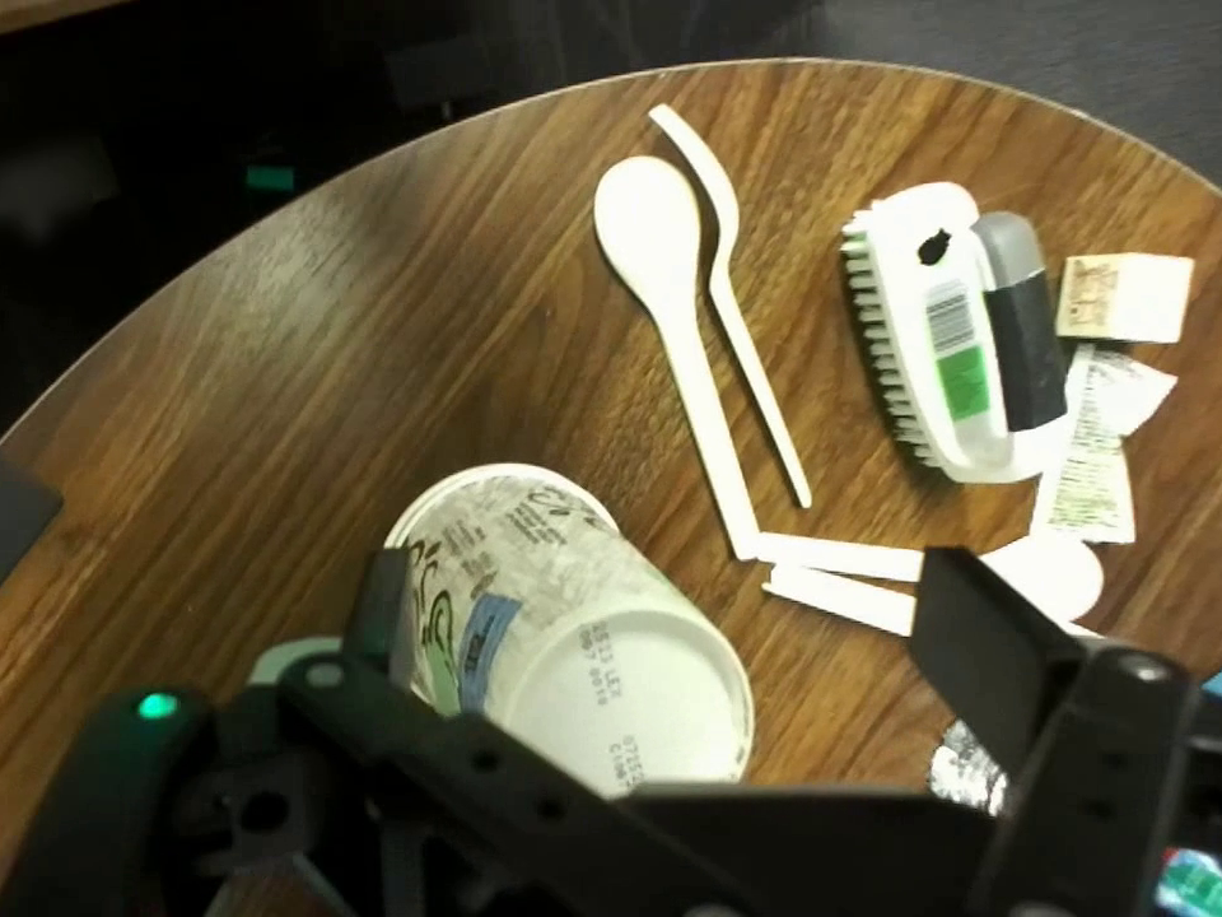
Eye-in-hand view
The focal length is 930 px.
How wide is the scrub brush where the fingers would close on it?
~2.5 inches
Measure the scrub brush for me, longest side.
~4.1 inches
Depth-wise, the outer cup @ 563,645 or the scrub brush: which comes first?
The outer cup
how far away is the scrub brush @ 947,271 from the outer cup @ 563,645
~7.9 inches
